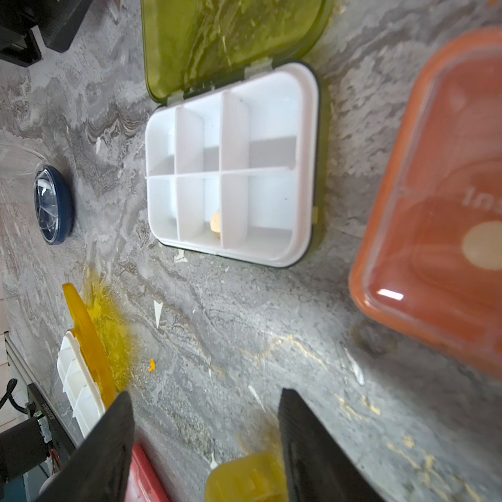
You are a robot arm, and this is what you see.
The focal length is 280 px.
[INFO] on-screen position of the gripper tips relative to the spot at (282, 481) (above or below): above
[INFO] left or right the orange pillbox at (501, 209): right
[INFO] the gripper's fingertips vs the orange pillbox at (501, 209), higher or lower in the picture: lower
